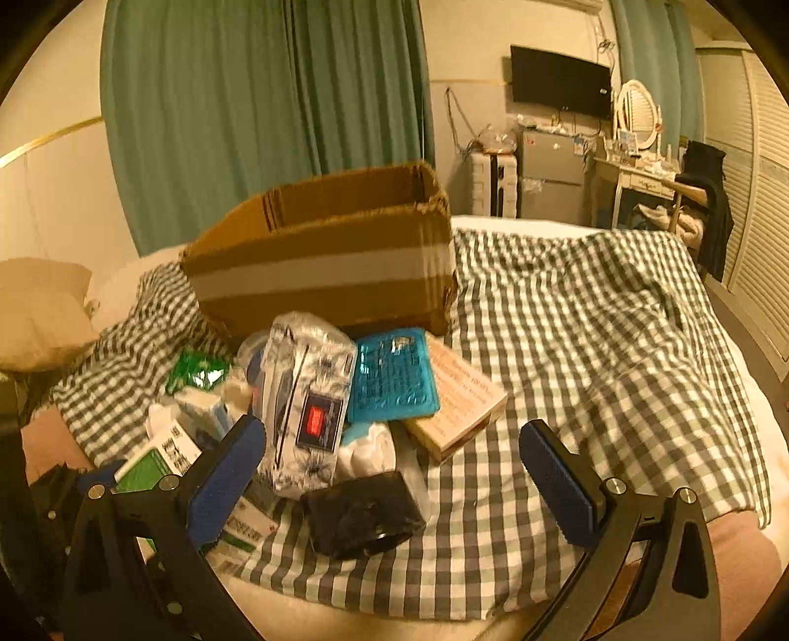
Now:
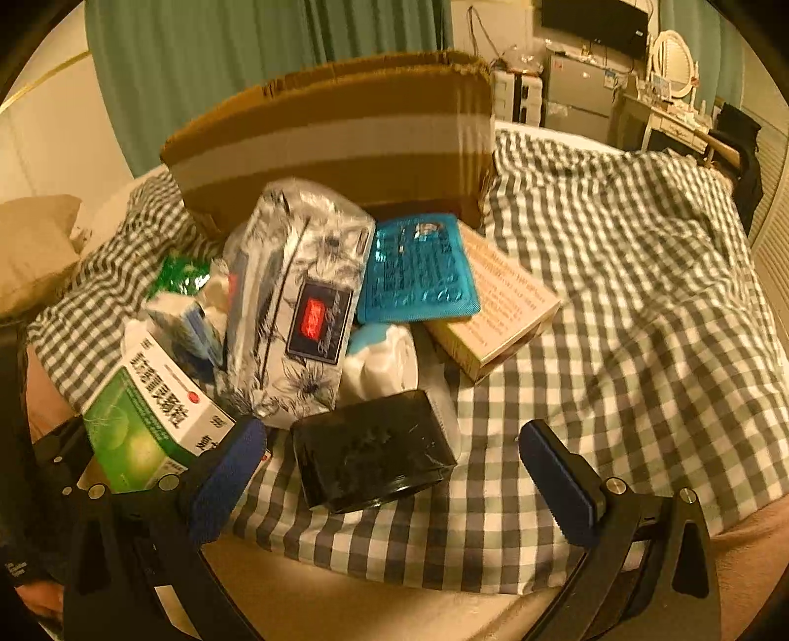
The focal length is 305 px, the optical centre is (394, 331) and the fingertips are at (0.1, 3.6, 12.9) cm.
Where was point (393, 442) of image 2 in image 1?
[377, 506]
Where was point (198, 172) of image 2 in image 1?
[213, 286]
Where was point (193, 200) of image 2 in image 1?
[207, 307]
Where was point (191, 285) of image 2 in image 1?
[206, 378]
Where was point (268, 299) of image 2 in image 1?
[283, 407]
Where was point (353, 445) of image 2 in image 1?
[346, 509]
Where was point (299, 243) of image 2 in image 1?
[302, 364]
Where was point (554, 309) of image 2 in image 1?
[503, 401]
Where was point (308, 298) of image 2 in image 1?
[311, 405]
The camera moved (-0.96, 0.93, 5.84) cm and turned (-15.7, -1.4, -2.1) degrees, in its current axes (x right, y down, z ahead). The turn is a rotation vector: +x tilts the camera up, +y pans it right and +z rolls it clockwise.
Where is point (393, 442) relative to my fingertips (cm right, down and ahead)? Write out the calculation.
Same point in image 1: (377, 506)
Lens distortion: too large to triangulate
Depth by eye ≈ 12.8 cm
Right of the camera ≈ 0.0 cm
Down from the camera ≈ 4.9 cm
From the fingertips = (right, down, depth) - fingertips = (0.0, 4.9, 12.8) - (0.1, 3.6, 12.9) = (-0.1, 1.3, -0.1) cm
Would closing now pinch that exact spot? maybe
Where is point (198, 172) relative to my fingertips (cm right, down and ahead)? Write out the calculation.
Same point in image 1: (213, 286)
Lens distortion: too large to triangulate
Depth by eye ≈ 18.9 cm
Right of the camera ≈ -16.2 cm
Down from the camera ≈ -13.1 cm
From the fingertips = (right, down, depth) - fingertips = (-16.2, -13.1, 18.9) - (0.1, 3.6, 12.9) = (-16.3, -16.7, 6.0) cm
Would closing now pinch that exact spot? no
